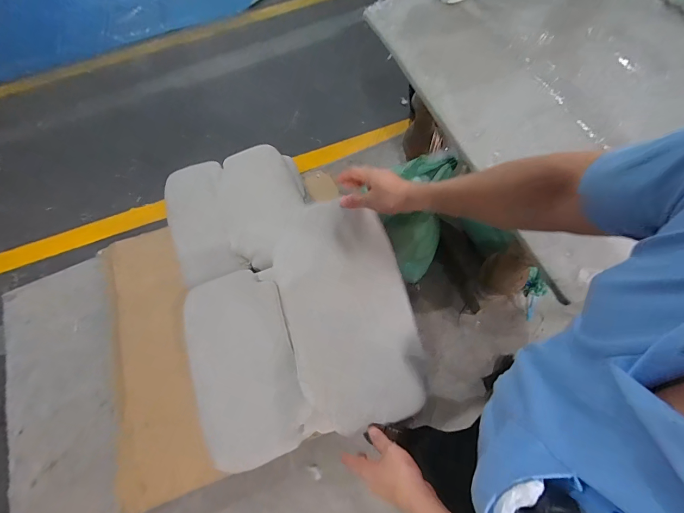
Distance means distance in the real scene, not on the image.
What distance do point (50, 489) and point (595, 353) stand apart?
1772 millimetres

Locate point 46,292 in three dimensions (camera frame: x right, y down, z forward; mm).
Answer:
(-1300, 158, 1510)

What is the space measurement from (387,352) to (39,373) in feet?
5.165

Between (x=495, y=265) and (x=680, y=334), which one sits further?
(x=495, y=265)

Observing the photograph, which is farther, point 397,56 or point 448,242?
point 448,242

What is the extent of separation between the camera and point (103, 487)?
4.096 feet

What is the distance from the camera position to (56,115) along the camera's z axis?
6.837 ft

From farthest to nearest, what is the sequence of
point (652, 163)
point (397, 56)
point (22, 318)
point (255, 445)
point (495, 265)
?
point (22, 318) → point (495, 265) → point (397, 56) → point (255, 445) → point (652, 163)

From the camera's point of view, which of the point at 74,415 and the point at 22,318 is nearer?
the point at 74,415

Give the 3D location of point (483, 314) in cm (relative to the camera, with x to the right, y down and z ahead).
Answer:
(55.9, 23.2, 135.4)

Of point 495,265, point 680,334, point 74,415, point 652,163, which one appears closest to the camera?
point 680,334

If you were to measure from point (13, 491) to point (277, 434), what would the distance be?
125.5cm

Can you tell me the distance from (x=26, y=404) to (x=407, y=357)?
5.273ft

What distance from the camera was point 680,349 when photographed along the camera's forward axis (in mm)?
188

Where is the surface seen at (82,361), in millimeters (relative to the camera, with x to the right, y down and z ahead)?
(-1079, 438, 1424)

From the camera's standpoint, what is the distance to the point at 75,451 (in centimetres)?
129.3

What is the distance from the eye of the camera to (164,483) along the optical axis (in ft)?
3.811

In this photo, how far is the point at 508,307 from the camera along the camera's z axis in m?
1.403

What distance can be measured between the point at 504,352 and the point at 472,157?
32.91 inches

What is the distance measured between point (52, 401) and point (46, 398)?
0.034 metres

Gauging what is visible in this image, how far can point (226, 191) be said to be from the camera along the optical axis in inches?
44.14

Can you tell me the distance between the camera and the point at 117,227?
167.1cm

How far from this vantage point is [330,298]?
646mm
